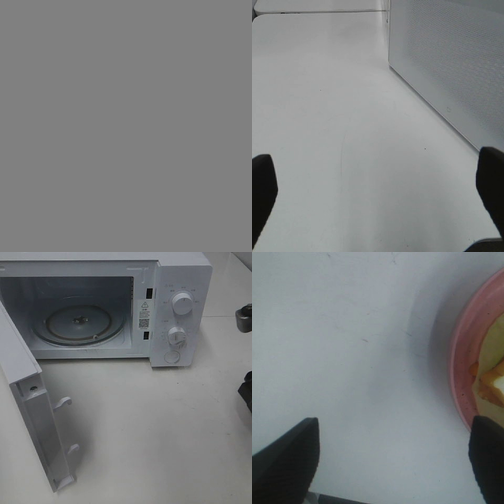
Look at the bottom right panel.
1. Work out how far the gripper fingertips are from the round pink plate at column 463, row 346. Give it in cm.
about 17.3 cm
